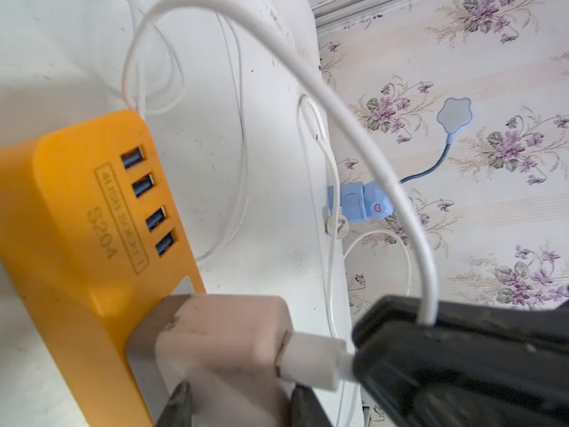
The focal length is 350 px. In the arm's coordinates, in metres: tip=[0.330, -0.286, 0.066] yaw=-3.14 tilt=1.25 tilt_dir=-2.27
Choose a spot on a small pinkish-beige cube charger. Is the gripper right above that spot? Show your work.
Small pinkish-beige cube charger: at (224, 352)
Spot straight below the gripper: (244, 398)
Error right in the image ≈ -0.015 m
Error up in the image ≈ 0.012 m
Image right, in the arm's axes = (cos(yaw), sin(yaw)) = (cos(-3.14), sin(-3.14)) = (-1.000, -0.002)
Image up, in the arm's axes = (-sin(yaw), cos(yaw)) = (0.002, -1.000)
Move = error right · image right + error up · image up = -0.015 · (-1.000, -0.002) + 0.012 · (0.002, -1.000) = (0.015, -0.012) m
Goal = tip + move = (0.330, -0.286) + (0.015, -0.012) = (0.345, -0.298) m
Length of the move = √(0.015² + (-0.012)²) = 0.019 m
Lined up (within 0.02 m)? 0.019 < 0.02, so yes
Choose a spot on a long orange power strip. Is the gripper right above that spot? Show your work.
Long orange power strip: at (74, 228)
Spot straight below the gripper: (244, 398)
Error right in the image ≈ -0.038 m
Error up in the image ≈ 0.040 m
Image right, in the arm's axes = (cos(yaw), sin(yaw)) = (cos(-3.14), sin(-3.14)) = (-1.000, -0.002)
Image up, in the arm's axes = (-sin(yaw), cos(yaw)) = (0.002, -1.000)
Move = error right · image right + error up · image up = -0.038 · (-1.000, -0.002) + 0.040 · (0.002, -1.000) = (0.038, -0.040) m
Goal = tip + move = (0.330, -0.286) + (0.038, -0.040) = (0.368, -0.326) m
Length of the move = √(0.038² + (-0.040)²) = 0.055 m
Lined up (within 0.02 m)? 0.055 ≥ 0.02, so no
